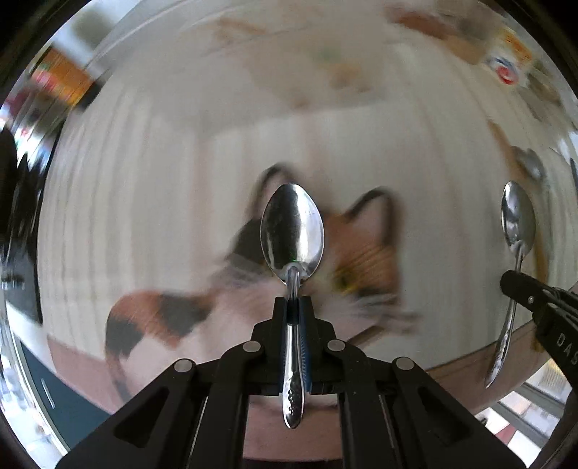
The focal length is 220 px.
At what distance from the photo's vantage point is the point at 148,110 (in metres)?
0.15

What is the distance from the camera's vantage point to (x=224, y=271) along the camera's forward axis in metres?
0.13

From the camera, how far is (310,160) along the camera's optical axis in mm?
131

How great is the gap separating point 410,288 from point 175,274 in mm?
149

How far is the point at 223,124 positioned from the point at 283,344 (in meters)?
0.15

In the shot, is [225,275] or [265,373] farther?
[225,275]

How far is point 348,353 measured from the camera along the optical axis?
7.0 cm

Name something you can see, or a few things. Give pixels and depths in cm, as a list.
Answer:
- pale wooden table [144,201]: 14.1 cm

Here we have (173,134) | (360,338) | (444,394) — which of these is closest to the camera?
(444,394)

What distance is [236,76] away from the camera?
14.6 cm

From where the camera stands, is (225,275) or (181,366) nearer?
(181,366)

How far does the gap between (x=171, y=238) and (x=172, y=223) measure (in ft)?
0.04

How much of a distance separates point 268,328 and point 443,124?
18.6cm

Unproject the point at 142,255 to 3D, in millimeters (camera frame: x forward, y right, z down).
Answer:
(136, -109, 7)

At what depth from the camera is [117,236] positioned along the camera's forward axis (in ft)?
0.46

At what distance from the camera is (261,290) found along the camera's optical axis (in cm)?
12.5

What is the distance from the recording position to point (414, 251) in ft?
0.39

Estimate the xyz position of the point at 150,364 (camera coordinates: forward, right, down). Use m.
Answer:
(0.128, -0.110, 0.093)
